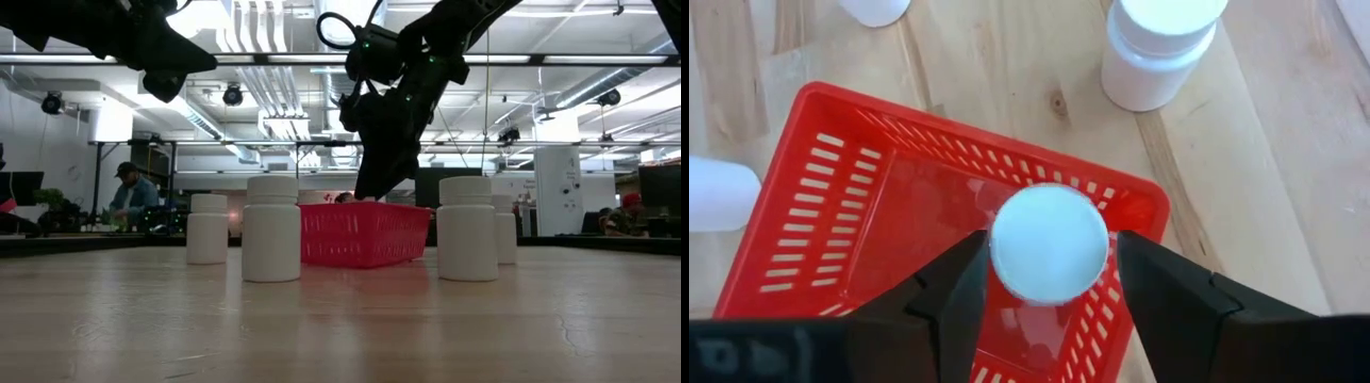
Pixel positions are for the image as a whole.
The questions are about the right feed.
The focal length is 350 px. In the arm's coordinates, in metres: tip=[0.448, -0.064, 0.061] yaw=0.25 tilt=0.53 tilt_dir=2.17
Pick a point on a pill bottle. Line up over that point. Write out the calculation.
Pill bottle: pixel (1049, 243)
Where the gripper would land: (1061, 247)
Error right in the picture: about -0.003 m
Error up in the picture: about 0.002 m
Picture right, in the arm's axes = (cos(yaw), sin(yaw)) = (cos(0.25), sin(0.25)) = (0.969, 0.247)
Picture up, in the arm's axes = (-sin(yaw), cos(yaw)) = (-0.247, 0.969)
Move = error right * picture right + error up * picture up = -0.003 * (0.969, 0.247) + 0.002 * (-0.247, 0.969) = (-0.003, 0.001) m
New position = tip + move = (0.448, -0.064) + (-0.003, 0.001) = (0.445, -0.063) m
Length of the move = sqrt((-0.003)^2 + 0.001^2) = 0.003 m
Already lined up (within 0.02 m)? 0.003 < 0.02, so yes
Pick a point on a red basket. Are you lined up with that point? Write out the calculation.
Red basket: pixel (828, 181)
Where the gripper would land: (1061, 247)
Error right in the picture: about -0.112 m
Error up in the picture: about 0.029 m
Picture right, in the arm's axes = (cos(yaw), sin(yaw)) = (cos(0.25), sin(0.25)) = (0.969, 0.247)
Picture up, in the arm's axes = (-sin(yaw), cos(yaw)) = (-0.247, 0.969)
Move = error right * picture right + error up * picture up = -0.112 * (0.969, 0.247) + 0.029 * (-0.247, 0.969) = (-0.116, 0.000) m
New position = tip + move = (0.448, -0.064) + (-0.116, 0.000) = (0.332, -0.064) m
Length of the move = sqrt((-0.116)^2 + 0.000^2) = 0.116 m
Lined up (within 0.02 m)? 0.116 >= 0.02, so no
